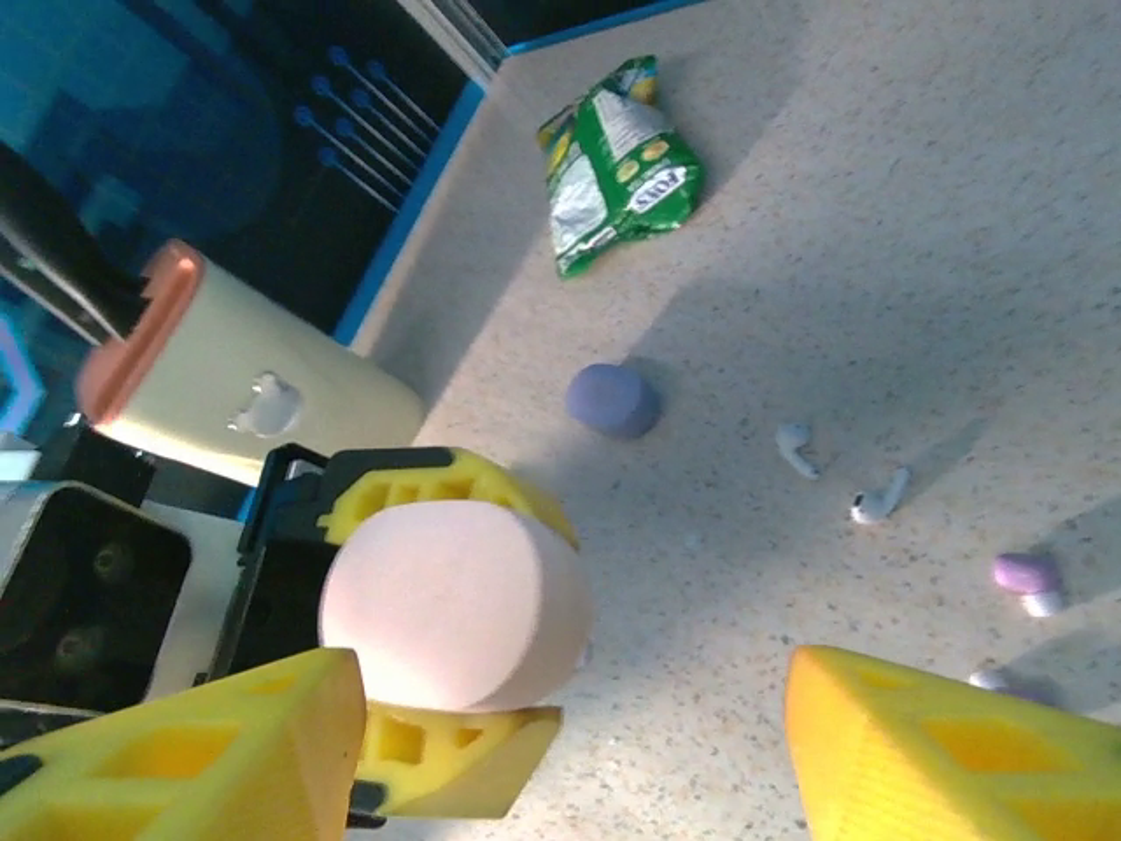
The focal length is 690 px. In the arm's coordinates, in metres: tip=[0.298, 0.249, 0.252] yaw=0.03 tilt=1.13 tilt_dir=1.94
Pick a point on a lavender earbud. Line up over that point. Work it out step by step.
Lavender earbud: at (1020, 572)
Spot straight below the gripper: (934, 789)
Offset right in the picture ~ 0.053 m
Offset up in the picture ~ 0.069 m
Picture right, in the arm's axes = (cos(yaw), sin(yaw)) = (cos(0.03), sin(0.03)) = (1.000, 0.030)
Picture up, in the arm's axes = (-sin(yaw), cos(yaw)) = (-0.030, 1.000)
Move = offset right * picture right + offset up * picture up = 0.053 * (1.000, 0.030) + 0.069 * (-0.030, 1.000) = (0.051, 0.071) m
Goal = tip + move = (0.298, 0.249) + (0.051, 0.071) = (0.349, 0.320) m
Length of the move = sqrt(0.051**2 + 0.071**2) = 0.087 m
Already lined up (within 0.02 m)? 0.087 >= 0.02, so no
